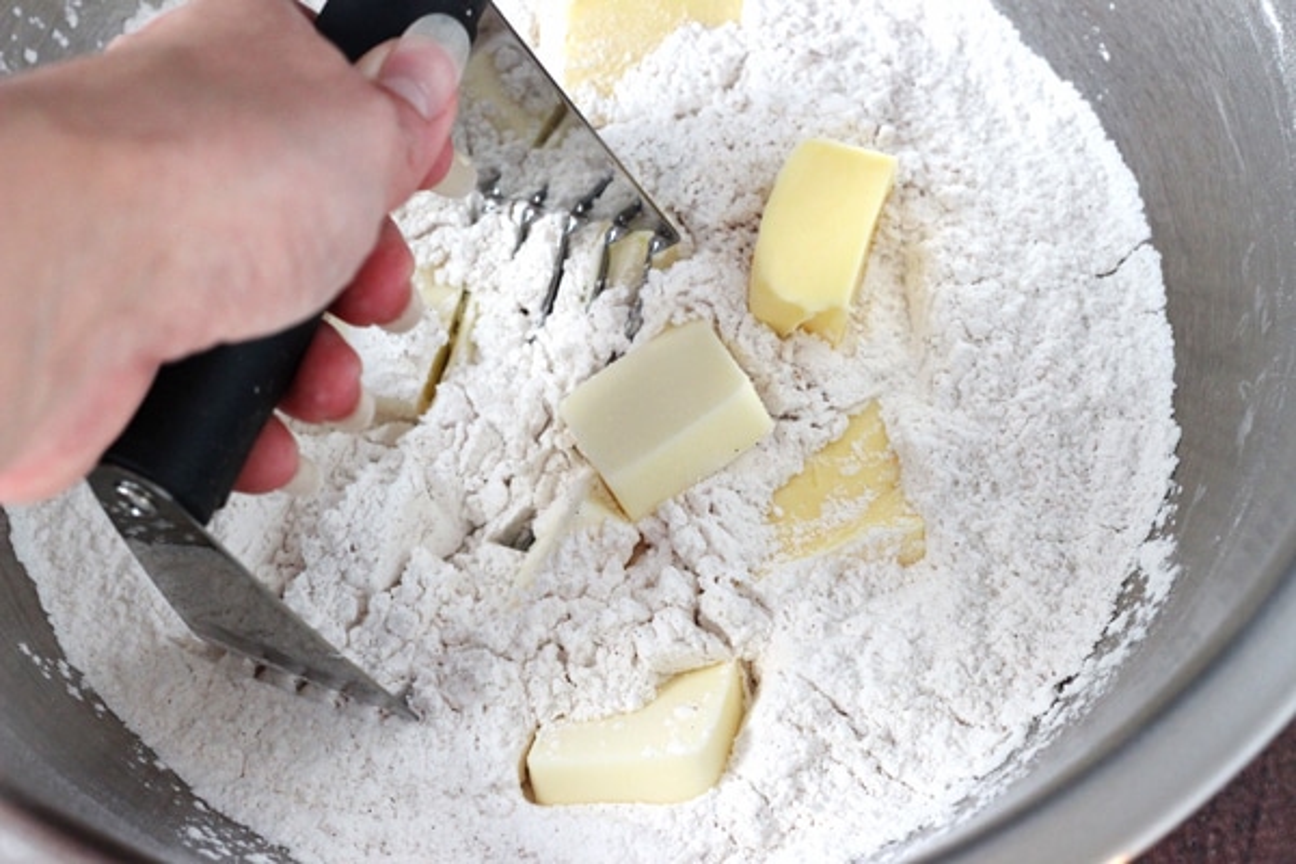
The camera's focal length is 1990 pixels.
Question: What size is the pale yellow butter at (644, 746) along its longest edge?
Answer: In the real world, the longest dimension of the pale yellow butter at (644, 746) is about 3.5cm.

Question: the depth at the pale yellow butter at (644, 746)?
Answer: The distance between the lens and the pale yellow butter at (644, 746) is 31.0cm.

Question: The pale yellow butter at (644, 746) from the metal blade at (223, 590), distance?
Answer: The distance of the pale yellow butter at (644, 746) from the metal blade at (223, 590) is about 6.9cm.

